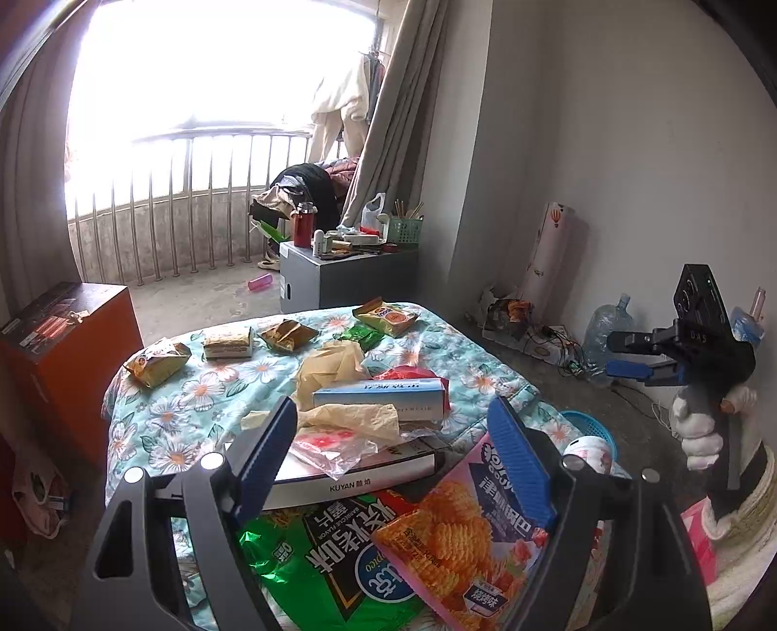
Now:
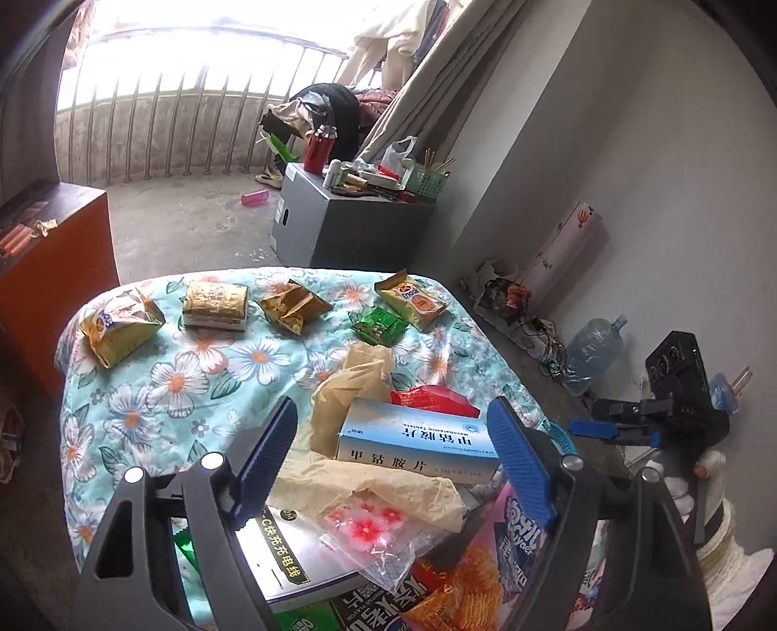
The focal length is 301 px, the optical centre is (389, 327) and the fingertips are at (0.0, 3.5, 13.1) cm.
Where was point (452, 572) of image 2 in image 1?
[421, 500]
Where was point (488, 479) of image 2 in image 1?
[442, 414]
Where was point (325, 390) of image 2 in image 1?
[306, 374]
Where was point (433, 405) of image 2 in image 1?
[399, 377]
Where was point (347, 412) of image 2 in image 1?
[323, 387]
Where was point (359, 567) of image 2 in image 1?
[316, 469]
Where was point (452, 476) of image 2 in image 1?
[406, 413]
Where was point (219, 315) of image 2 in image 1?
[230, 346]
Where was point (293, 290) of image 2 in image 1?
[284, 322]
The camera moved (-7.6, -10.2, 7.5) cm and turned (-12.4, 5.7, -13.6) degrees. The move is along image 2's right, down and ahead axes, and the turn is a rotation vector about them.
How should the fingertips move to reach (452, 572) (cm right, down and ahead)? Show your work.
Same point in image 1: (421, 500)
Lens distortion: too large to triangulate
Depth by eye ≈ 17.8 cm
Right of the camera ≈ 5.1 cm
Down from the camera ≈ 19.9 cm
From the fingertips = (right, down, depth) - fingertips = (5.1, 19.9, 17.8) - (0.0, 3.5, 13.1) = (5.1, 16.4, 4.7) cm
Between the fingers? no
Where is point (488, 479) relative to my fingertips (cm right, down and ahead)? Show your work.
Same point in image 1: (442, 414)
Lens distortion: too large to triangulate
Depth by eye ≈ 22.3 cm
Right of the camera ≈ 8.5 cm
Down from the camera ≈ 13.0 cm
From the fingertips = (right, down, depth) - fingertips = (8.5, 13.0, 22.3) - (0.0, 3.5, 13.1) = (8.5, 9.5, 9.2) cm
Between the fingers? no
